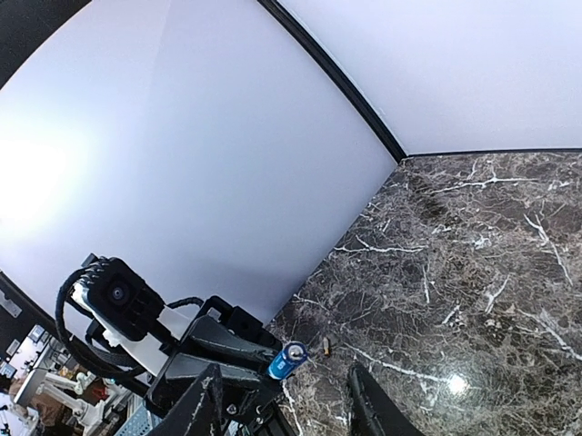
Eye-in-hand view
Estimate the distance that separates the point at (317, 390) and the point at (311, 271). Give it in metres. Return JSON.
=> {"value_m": 0.381}
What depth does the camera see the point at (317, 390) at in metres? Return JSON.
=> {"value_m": 0.502}
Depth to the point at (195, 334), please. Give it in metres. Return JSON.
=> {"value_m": 0.186}
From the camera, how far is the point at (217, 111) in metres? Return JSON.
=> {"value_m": 0.723}
